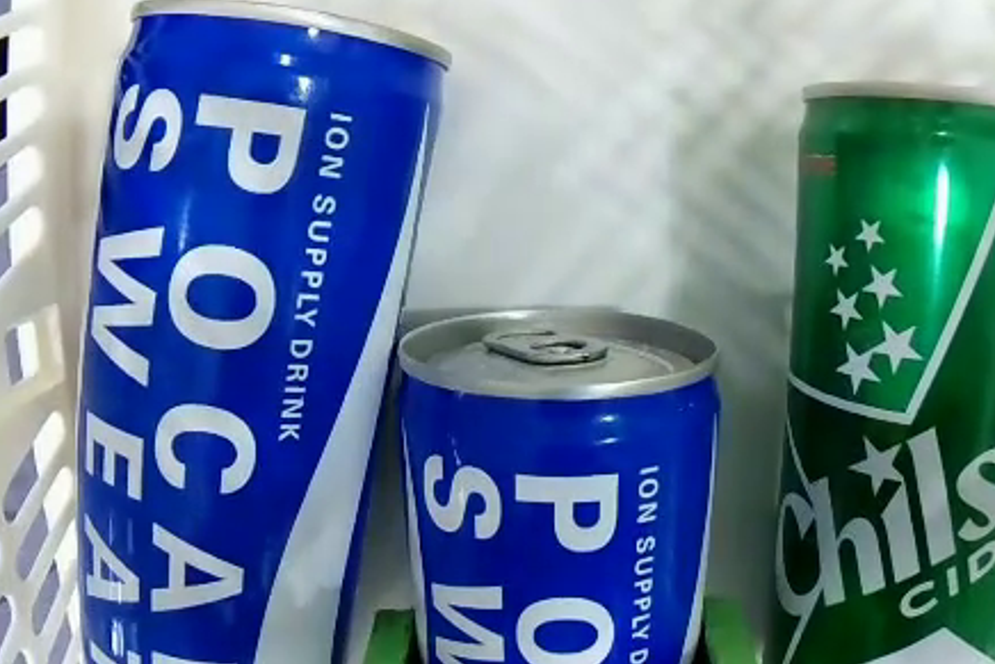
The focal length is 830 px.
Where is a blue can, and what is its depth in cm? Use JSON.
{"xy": [560, 594], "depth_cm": 11.3}
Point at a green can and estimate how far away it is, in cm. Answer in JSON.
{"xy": [923, 389], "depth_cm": 11.6}
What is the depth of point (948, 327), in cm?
11.2
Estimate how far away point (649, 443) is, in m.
0.110
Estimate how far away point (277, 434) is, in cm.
10.9
